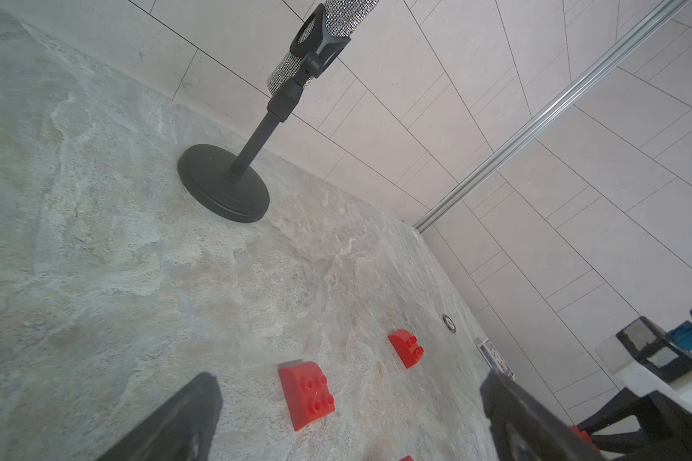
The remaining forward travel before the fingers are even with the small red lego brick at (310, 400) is 76 millimetres.
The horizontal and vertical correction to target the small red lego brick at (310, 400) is 35 millimetres left and 131 millimetres down.
